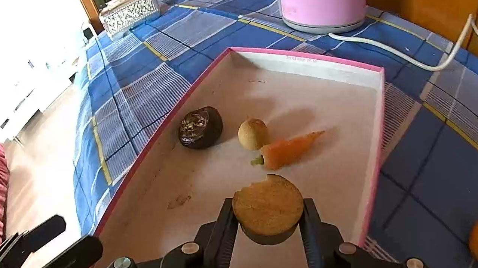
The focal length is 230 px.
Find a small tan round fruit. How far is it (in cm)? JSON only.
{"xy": [253, 134], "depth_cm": 18.7}
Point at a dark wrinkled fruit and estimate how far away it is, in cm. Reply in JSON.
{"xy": [200, 127], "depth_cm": 19.5}
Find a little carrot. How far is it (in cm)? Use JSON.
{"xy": [292, 148], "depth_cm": 18.1}
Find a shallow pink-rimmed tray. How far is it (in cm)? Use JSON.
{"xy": [310, 66], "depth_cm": 23.7}
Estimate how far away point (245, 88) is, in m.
0.251
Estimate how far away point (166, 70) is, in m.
0.320
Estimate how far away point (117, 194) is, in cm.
16.1
